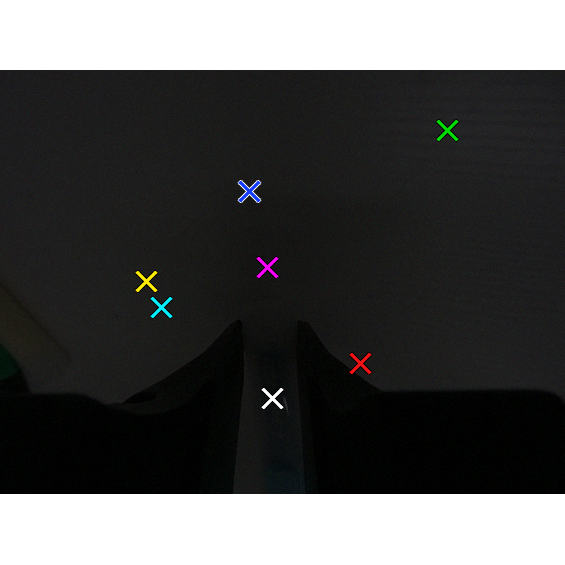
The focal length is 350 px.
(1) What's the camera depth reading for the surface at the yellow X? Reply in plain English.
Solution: The camera sees the surface at the yellow X at a depth of 18.6 centimetres.
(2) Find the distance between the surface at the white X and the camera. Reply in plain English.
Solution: In camera coordinates, the surface at the white X has a depth of 15.2 centimetres.
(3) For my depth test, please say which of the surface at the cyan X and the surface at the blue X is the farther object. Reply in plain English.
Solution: Depth comparison of the surface at the cyan X and the surface at the blue X: the farther is the surface at the cyan X.
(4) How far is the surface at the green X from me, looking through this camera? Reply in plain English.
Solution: The camera is separated from the surface at the green X by 13.4 centimetres.
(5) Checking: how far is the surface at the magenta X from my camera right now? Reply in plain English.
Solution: The depth at the surface at the magenta X is 16.7 centimetres.
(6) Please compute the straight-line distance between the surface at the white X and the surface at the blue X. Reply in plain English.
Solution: The surface at the white X and the surface at the blue X are 9.3 centimetres apart.
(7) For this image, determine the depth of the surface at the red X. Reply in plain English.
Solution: The camera is separated from the surface at the red X by 16.7 centimetres.
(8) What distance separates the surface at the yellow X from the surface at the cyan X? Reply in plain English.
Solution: The surface at the yellow X and the surface at the cyan X are 1.6 centimetres apart.
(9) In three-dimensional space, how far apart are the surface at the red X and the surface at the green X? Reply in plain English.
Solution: The surface at the green X lies at a distance from the surface at the red X of about 10.7 centimetres.
